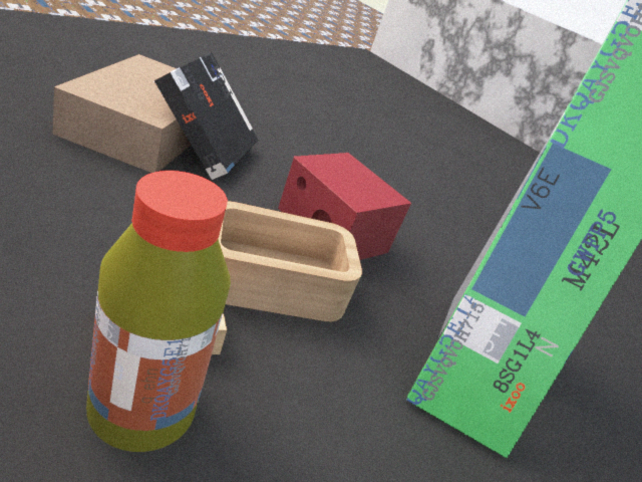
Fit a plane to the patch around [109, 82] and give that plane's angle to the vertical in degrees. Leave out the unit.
90

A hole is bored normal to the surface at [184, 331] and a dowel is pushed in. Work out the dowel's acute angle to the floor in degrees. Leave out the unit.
0

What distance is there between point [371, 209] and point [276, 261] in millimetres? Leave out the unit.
90

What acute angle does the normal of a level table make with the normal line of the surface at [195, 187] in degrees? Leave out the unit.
0

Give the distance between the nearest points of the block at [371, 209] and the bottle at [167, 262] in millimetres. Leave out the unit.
148

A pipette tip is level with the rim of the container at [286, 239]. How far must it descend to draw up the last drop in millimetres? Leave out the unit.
26

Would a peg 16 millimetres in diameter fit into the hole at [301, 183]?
no

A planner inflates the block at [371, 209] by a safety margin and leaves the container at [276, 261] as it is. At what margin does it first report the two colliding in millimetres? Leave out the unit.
4

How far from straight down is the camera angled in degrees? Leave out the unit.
58

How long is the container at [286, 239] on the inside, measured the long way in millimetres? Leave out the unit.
78

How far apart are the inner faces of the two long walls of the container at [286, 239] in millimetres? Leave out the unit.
44

